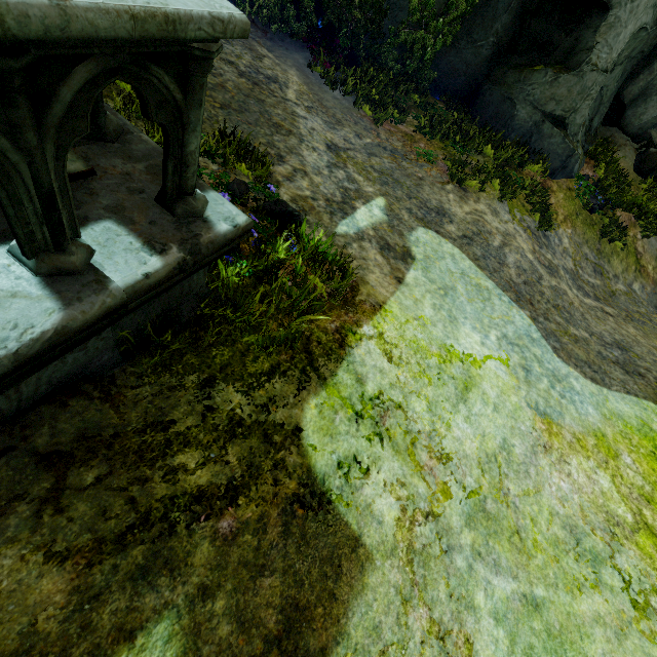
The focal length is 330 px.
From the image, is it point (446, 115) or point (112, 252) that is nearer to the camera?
point (112, 252)

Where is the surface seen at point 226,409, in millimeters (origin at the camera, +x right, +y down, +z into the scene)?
(-697, 550, 2240)

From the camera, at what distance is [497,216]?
7125mm

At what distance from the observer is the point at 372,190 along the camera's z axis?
5742 millimetres

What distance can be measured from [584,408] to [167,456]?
5.16m

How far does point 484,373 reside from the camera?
158 inches

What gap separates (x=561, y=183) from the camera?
9016 millimetres

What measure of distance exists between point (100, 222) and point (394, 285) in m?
3.31

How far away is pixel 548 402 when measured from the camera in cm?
424

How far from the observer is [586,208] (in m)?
8.84

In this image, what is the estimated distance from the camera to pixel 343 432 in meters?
2.65

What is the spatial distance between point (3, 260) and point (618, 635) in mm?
4739

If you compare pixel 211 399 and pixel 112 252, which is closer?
pixel 112 252

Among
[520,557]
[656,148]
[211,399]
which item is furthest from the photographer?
[656,148]

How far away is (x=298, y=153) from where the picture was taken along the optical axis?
5188 millimetres

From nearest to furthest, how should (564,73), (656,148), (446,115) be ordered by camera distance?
(564,73) → (446,115) → (656,148)

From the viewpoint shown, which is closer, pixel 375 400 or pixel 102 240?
pixel 102 240

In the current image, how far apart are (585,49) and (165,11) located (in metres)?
10.7

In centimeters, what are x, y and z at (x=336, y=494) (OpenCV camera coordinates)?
(6, 119, 235)

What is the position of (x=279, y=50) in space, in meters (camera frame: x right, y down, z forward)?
(-1.12, -6.36, 7.53)

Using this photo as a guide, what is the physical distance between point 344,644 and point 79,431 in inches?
75.6

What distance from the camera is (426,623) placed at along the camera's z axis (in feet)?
7.13

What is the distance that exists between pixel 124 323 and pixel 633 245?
13106 millimetres
